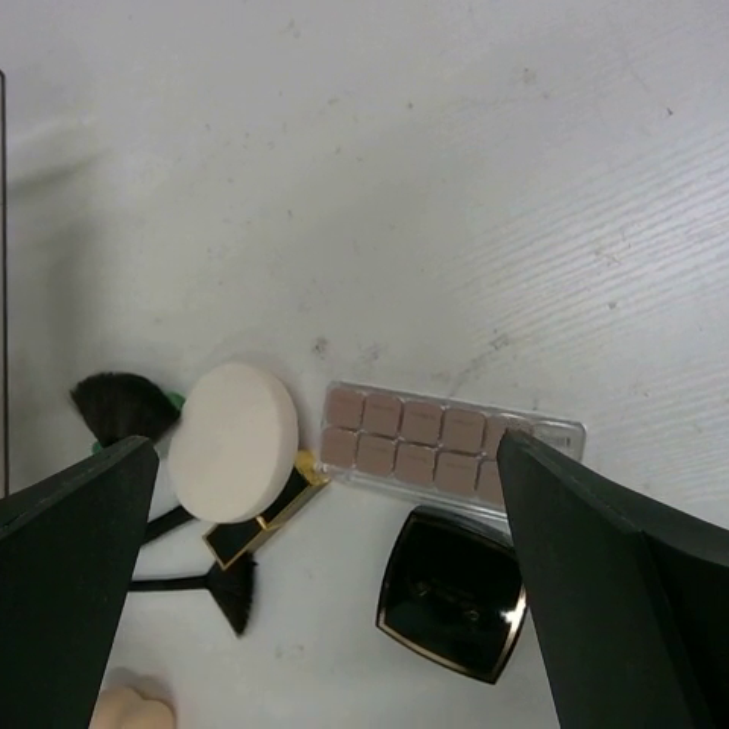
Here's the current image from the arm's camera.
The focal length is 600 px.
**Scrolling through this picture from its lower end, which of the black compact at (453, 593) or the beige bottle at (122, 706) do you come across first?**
The beige bottle.

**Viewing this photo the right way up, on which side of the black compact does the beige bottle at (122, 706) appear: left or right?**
Left.

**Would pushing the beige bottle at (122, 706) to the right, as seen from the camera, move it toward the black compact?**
Yes.

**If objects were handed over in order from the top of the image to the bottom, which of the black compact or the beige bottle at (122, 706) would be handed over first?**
The black compact.

